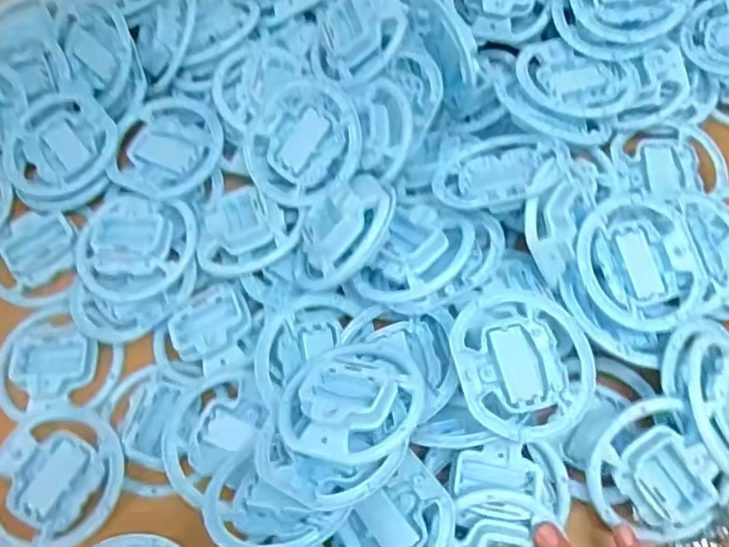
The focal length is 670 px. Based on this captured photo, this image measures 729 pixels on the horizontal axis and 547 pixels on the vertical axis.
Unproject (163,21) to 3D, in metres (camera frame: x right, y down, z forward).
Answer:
(-0.190, -0.239, 0.640)

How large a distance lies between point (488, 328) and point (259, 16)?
0.39m

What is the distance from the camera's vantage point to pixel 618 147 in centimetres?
59.7

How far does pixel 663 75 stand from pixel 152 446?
0.54 m

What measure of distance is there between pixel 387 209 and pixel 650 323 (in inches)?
8.42

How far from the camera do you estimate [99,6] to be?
638 mm

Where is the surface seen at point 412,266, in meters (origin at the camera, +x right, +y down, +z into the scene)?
(0.037, -0.005, 0.512)

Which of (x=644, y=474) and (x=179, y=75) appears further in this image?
(x=179, y=75)

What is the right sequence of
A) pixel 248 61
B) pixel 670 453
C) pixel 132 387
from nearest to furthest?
1. pixel 670 453
2. pixel 132 387
3. pixel 248 61

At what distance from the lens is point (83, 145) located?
0.62 m

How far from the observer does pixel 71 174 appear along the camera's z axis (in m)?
0.61

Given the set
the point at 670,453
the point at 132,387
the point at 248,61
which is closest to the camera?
the point at 670,453

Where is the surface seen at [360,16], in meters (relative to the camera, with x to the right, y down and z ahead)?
(-0.003, -0.223, 0.582)

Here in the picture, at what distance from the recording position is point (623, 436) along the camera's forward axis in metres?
0.49

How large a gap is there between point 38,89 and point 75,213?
0.455ft

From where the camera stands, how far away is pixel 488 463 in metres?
0.47

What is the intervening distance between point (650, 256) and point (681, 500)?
179 mm

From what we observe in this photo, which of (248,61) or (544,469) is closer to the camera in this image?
(544,469)

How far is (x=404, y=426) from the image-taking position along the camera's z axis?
449 millimetres

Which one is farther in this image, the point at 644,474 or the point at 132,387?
the point at 132,387

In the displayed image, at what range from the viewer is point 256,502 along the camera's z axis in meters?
0.47

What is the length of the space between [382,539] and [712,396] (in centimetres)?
24.9

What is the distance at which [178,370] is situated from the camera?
549 mm
